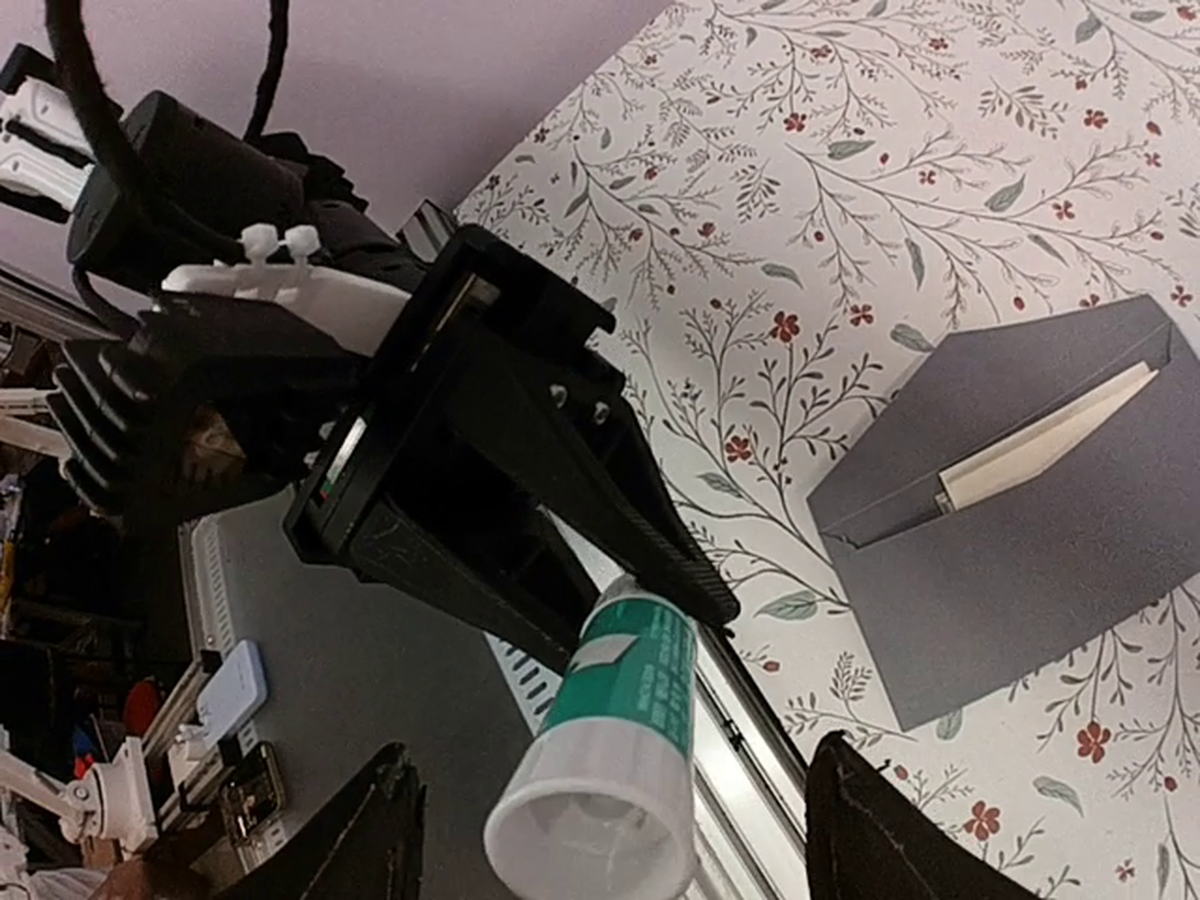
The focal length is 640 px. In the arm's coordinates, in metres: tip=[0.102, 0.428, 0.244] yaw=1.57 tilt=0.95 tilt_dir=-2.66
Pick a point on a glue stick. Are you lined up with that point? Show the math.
Glue stick: at (593, 820)
Going straight down, the gripper lands at: (871, 695)
Gap right in the picture ≈ 0.016 m (as if seen from straight overhead; perspective puts the point's pixel left of the landing spot)
Gap up in the picture ≈ -0.001 m
Picture right, in the arm's axes = (cos(yaw), sin(yaw)) = (cos(1.57), sin(1.57)) = (0.001, 1.000)
Picture up, in the arm's axes = (-sin(yaw), cos(yaw)) = (-1.000, 0.001)
Move = gap right × picture right + gap up × picture up = 0.016 × (0.001, 1.000) + (-0.001) × (-1.000, 0.001) = (0.001, 0.016) m
Target = tip + move = (0.102, 0.428) + (0.001, 0.016) = (0.103, 0.444) m
Distance to move = √(0.001² + 0.016²) = 0.016 m
Lined up (within 0.02 m)? 0.016 < 0.02, so yes
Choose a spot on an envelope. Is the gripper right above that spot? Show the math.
Envelope: at (968, 599)
Going straight down, the gripper lands at: (871, 695)
Gap right in the picture ≈ 0.053 m
Gap up in the picture ≈ 0.039 m
Picture right, in the arm's axes = (cos(yaw), sin(yaw)) = (cos(1.57), sin(1.57)) = (0.001, 1.000)
Picture up, in the arm's axes = (-sin(yaw), cos(yaw)) = (-1.000, 0.001)
Move = gap right × picture right + gap up × picture up = 0.053 × (0.001, 1.000) + 0.039 × (-1.000, 0.001) = (-0.039, 0.053) m
Target = tip + move = (0.102, 0.428) + (-0.039, 0.053) = (0.063, 0.481) m
Distance to move = √((-0.039)² + 0.053²) = 0.066 m
Lined up (within 0.02 m)? 0.066 ≥ 0.02, so no
